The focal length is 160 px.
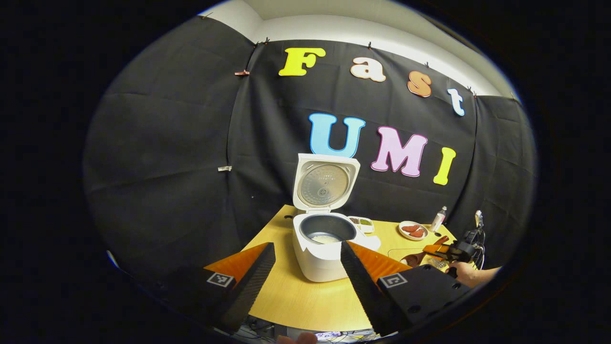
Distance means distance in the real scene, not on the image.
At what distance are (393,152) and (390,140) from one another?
8.4 cm

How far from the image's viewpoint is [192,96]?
0.49 metres

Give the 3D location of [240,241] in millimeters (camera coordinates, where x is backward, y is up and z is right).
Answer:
(-1069, -617, -554)

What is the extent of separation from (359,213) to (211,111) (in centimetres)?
115.7

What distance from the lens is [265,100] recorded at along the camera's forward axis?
2.671ft

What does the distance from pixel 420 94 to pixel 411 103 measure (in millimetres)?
138

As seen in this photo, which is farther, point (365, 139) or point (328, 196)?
point (365, 139)

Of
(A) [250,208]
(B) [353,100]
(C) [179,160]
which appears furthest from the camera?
(A) [250,208]

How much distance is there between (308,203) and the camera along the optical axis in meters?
0.59

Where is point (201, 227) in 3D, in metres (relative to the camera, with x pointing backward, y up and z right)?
(-0.717, -0.355, -0.644)

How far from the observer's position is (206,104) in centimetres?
61.0

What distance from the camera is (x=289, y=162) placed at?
91.8 cm

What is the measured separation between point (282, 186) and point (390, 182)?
68.5cm

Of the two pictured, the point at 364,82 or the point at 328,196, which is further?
the point at 364,82

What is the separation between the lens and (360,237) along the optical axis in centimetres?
46.3

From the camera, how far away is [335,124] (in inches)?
32.39

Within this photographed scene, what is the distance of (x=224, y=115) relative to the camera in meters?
0.78

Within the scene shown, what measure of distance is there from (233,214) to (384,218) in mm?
1091

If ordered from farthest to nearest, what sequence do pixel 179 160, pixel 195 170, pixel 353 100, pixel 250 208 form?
pixel 250 208 → pixel 353 100 → pixel 195 170 → pixel 179 160

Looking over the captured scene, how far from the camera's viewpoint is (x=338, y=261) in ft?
1.07

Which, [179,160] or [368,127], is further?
[368,127]

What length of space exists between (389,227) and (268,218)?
0.83 meters

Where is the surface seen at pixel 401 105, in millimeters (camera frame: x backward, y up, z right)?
(-716, 490, 579)
